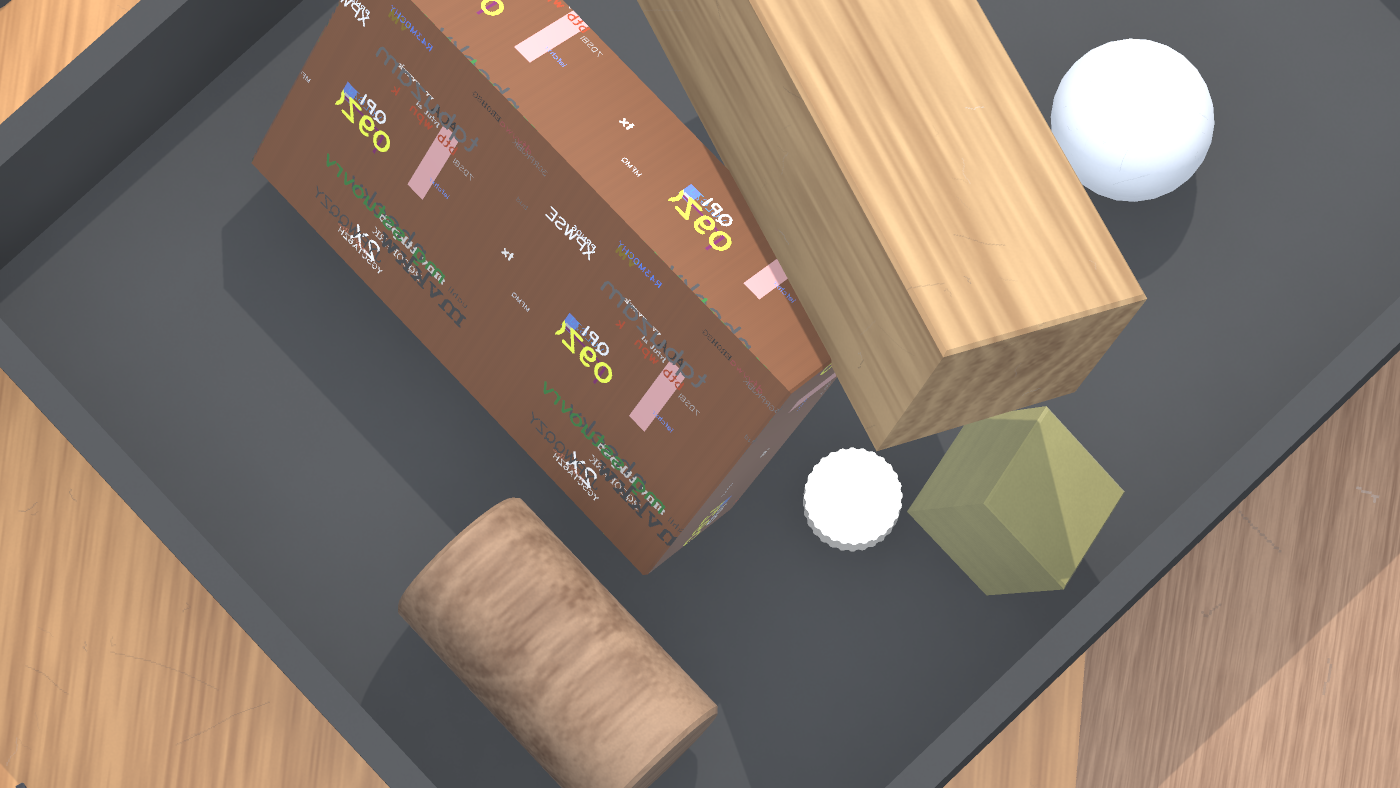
From this vantage point, how far off is the ball at 1133,119 (centimeters)? Reply in plain English. -> In this image, the depth of the ball at 1133,119 is roughly 104cm.
From this vantage point, how far off is the cube at 1017,502 (centimeters)? Reply in plain English. -> In this image, the depth of the cube at 1017,502 is roughly 101cm.
From this vantage point, how far off is the box at 555,252 (centimeters)? Reply in plain English. -> In this image, the depth of the box at 555,252 is roughly 100cm.
From this vantage point, how far off is the cap at 852,499 (centimeters)? Reply in plain English. -> In this image, the depth of the cap at 852,499 is roughly 105cm.
